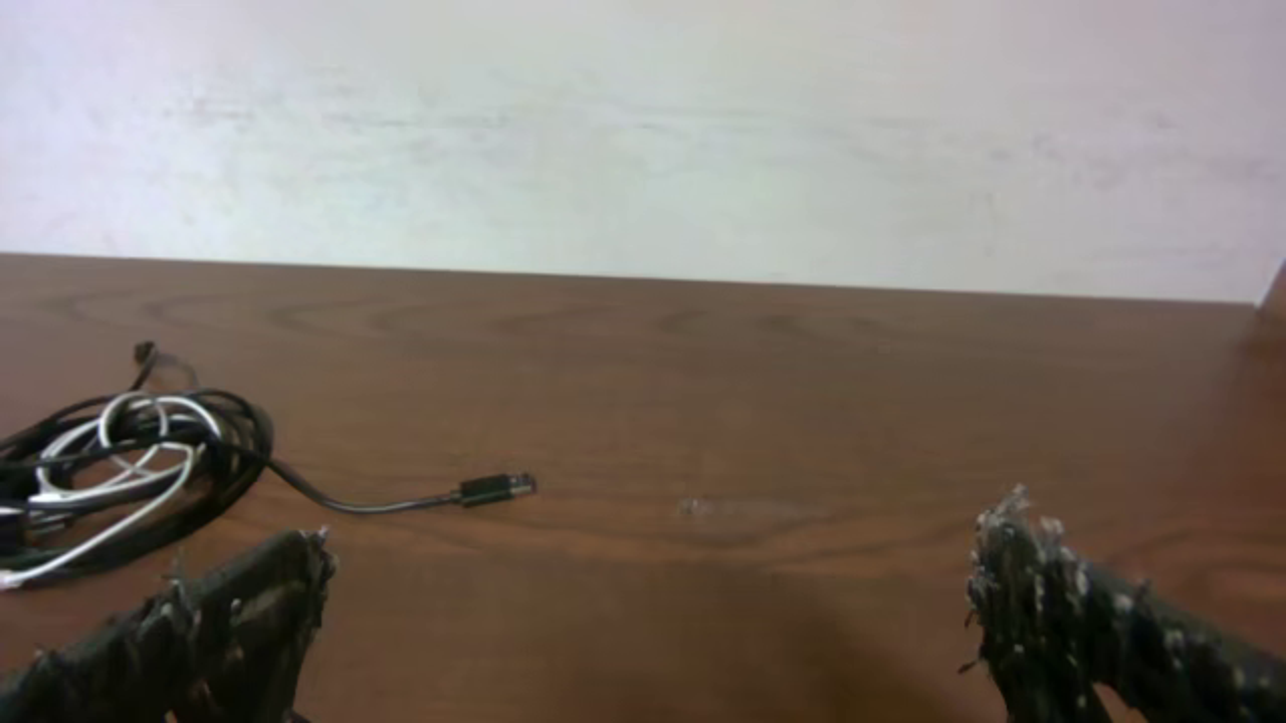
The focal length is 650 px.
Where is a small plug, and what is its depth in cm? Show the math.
Pixel: (497, 489)
Edges: (456, 495), (535, 481)
Size in the image = sqrt((535 - 456)^2 + (495 - 481)^2) = 80 px
Real size: about 4.5 cm
Distance = focal length * real size / size in the image = 650 * 4.5 / 80 = 36.6 cm
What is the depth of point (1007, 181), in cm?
56.8
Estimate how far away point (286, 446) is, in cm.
40.5
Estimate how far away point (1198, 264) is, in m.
0.595
